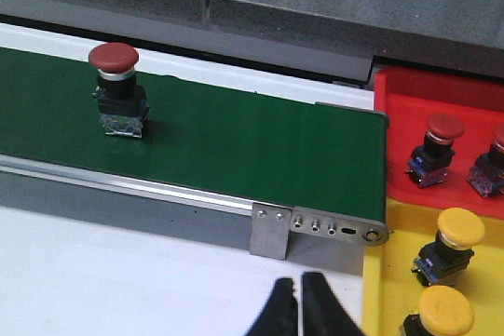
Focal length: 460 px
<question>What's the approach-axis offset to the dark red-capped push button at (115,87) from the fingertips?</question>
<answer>27.9 cm.</answer>
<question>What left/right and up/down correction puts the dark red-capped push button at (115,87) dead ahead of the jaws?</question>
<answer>Roughly 15.1 cm to the left and 1.4 cm up.</answer>
